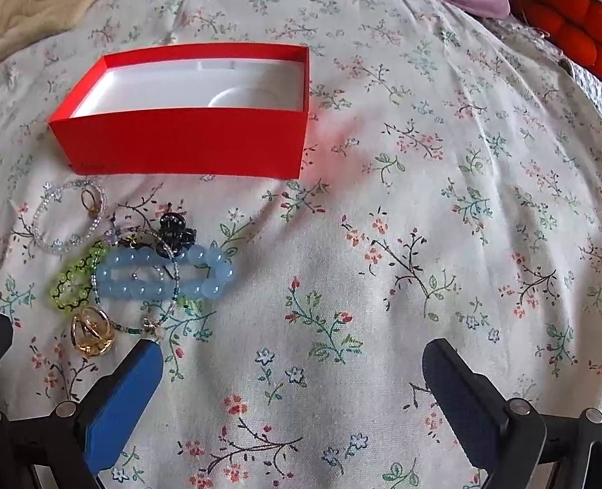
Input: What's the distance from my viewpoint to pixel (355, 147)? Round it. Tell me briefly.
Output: Somewhere near 9 inches.
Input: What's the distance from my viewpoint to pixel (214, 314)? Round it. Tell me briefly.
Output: Somewhere near 6 inches.
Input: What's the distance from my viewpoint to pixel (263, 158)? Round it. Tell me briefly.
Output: Somewhere near 8 inches.
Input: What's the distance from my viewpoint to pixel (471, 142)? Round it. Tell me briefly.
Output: Somewhere near 10 inches.
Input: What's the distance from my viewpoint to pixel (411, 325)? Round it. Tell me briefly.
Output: Somewhere near 6 inches.
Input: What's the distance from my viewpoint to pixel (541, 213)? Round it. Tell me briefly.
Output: Somewhere near 8 inches.
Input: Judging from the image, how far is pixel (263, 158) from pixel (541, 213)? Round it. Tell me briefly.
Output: Around 9 inches, point to point.
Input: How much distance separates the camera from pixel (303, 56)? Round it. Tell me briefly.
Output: It's about 8 inches away.
